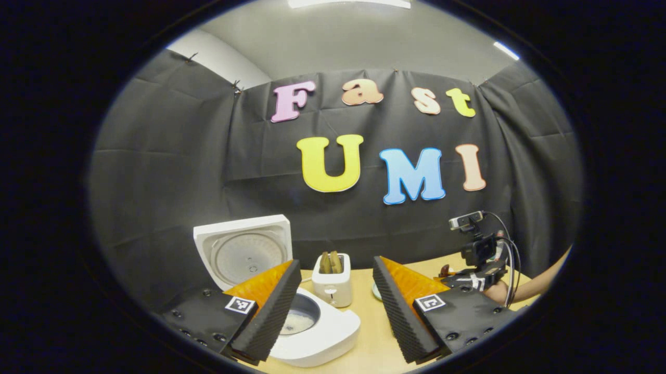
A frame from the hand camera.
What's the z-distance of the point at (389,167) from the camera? 81.9cm
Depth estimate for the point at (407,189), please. 80.9cm
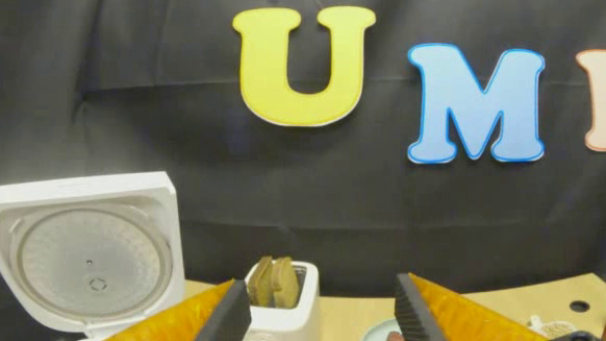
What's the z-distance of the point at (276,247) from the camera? 87.7cm
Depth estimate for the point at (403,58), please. 72.3cm
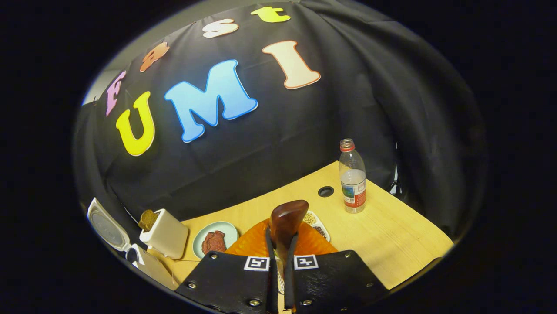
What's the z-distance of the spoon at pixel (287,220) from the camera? 9.2cm
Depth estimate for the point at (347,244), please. 23.3cm
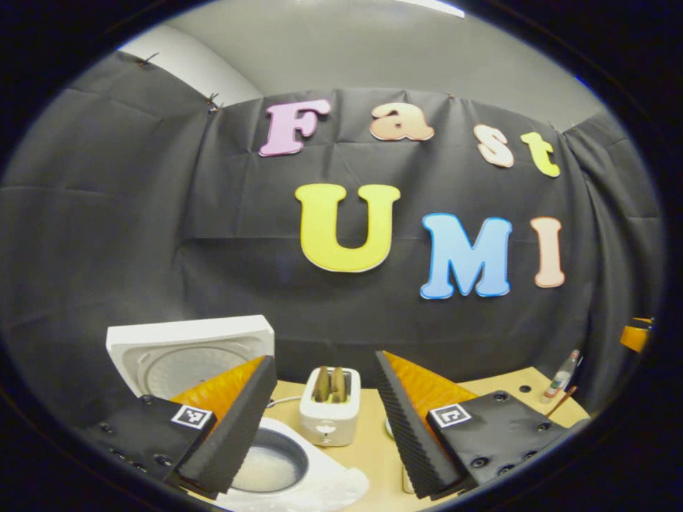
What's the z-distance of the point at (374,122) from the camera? 77.6cm
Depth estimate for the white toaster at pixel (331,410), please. 38.2cm
